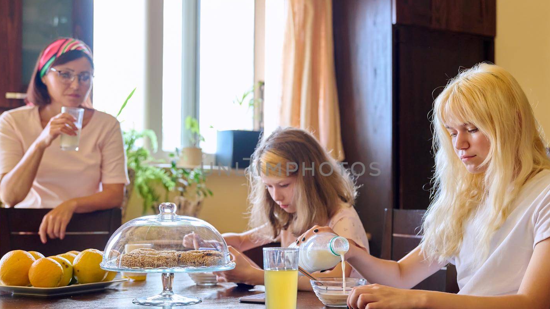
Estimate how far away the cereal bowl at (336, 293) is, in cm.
121.7
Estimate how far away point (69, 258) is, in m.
1.545
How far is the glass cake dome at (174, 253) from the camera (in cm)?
129.1
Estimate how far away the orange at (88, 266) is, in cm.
147.7
